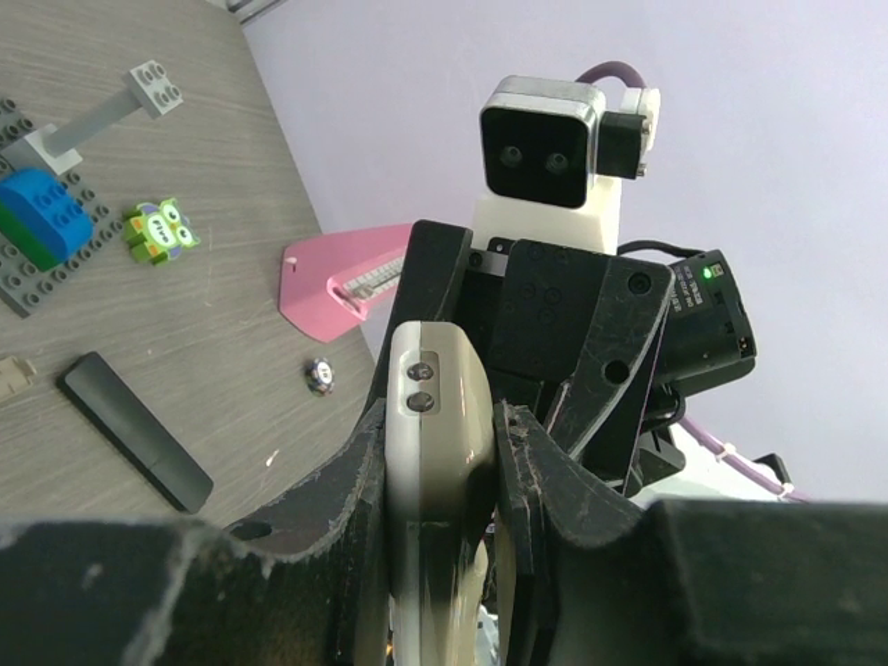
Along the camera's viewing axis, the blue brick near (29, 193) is 404mm out.
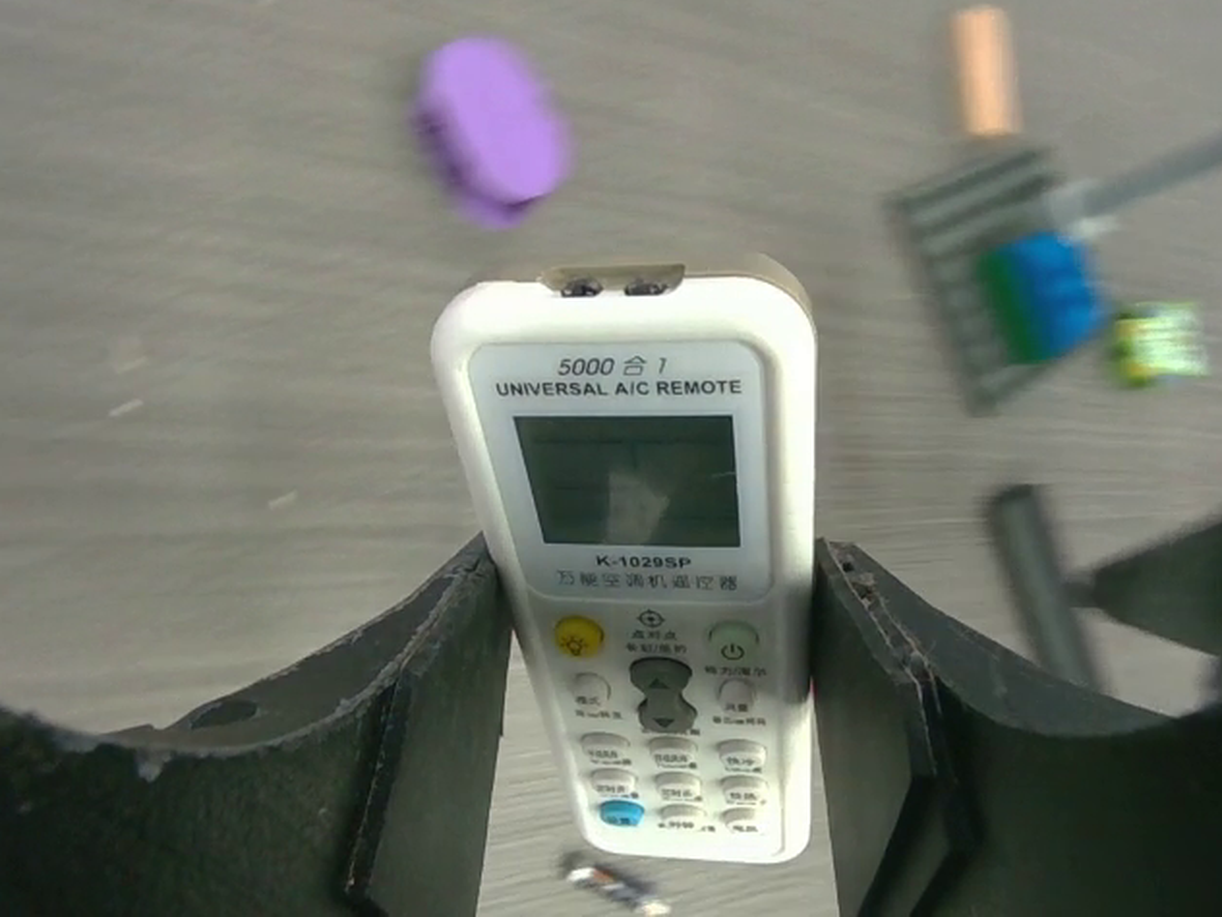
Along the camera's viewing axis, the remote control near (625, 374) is 104mm out.
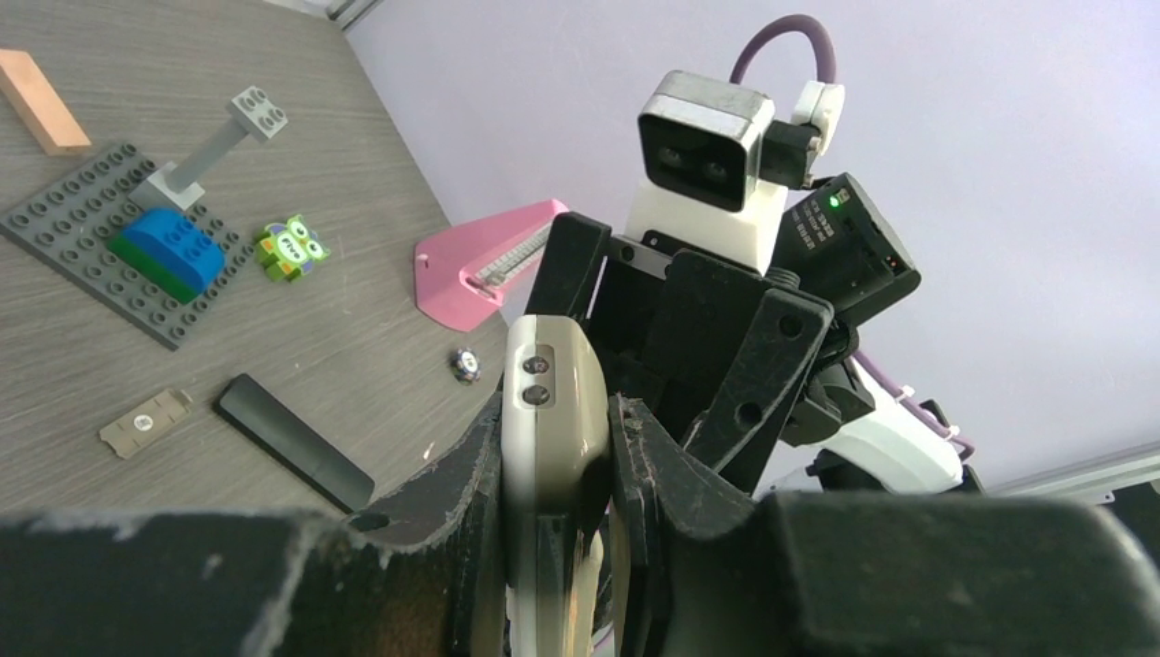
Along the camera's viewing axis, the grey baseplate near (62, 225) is 400mm out.
